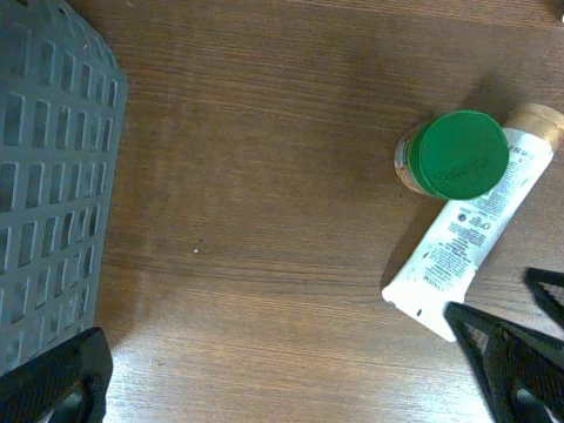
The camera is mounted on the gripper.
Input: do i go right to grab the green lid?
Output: Yep.
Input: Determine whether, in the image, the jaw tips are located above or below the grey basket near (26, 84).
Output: Below.
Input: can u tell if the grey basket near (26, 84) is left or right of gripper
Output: Left.
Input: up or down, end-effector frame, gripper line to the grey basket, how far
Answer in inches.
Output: 1.7 inches up.
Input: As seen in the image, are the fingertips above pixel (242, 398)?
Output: Yep.
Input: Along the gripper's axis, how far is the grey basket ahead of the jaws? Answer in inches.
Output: Approx. 5.8 inches.
